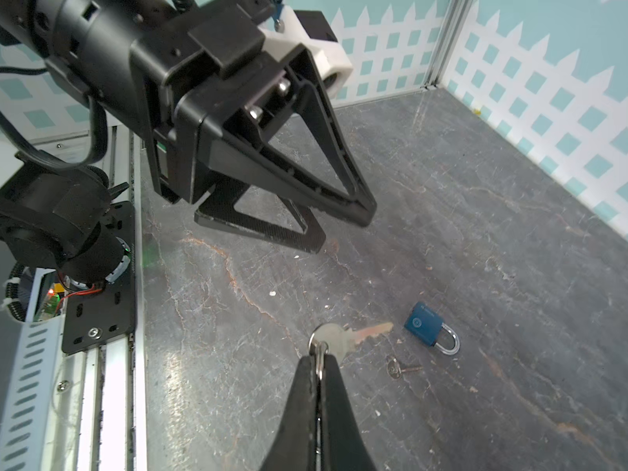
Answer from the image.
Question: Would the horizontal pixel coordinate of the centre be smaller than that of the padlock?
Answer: yes

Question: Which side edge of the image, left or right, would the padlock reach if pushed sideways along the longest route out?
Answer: left

